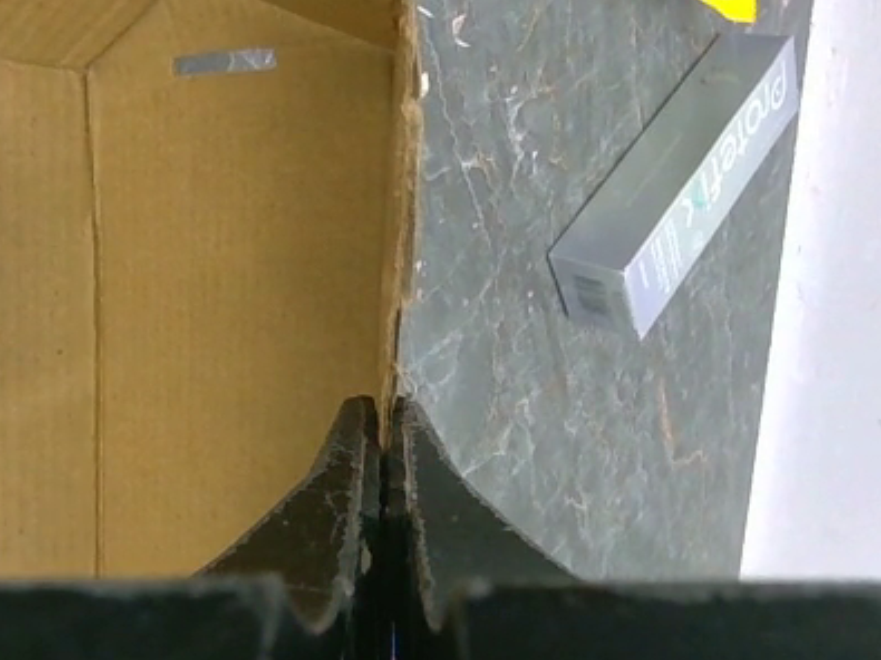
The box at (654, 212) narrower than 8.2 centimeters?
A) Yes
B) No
A)
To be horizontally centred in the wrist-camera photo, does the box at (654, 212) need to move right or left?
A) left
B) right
A)
